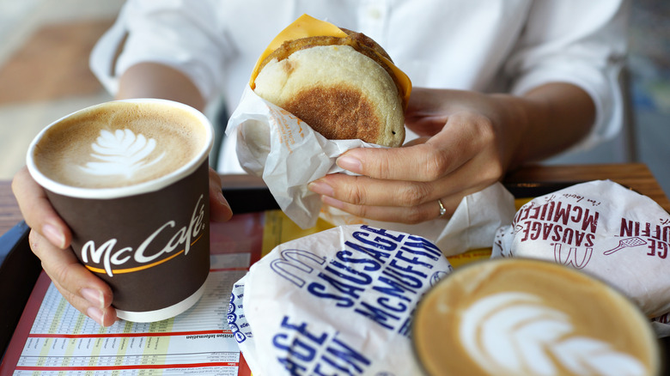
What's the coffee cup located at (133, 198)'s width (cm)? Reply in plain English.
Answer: 7.5cm or so.
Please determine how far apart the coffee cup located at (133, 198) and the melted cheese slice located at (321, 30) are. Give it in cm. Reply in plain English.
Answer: That's roughly 15.4cm.
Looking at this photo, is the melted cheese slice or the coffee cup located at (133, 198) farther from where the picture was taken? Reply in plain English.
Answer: The melted cheese slice, I'd say.
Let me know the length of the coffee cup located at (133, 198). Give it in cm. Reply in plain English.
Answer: About 11.3cm.
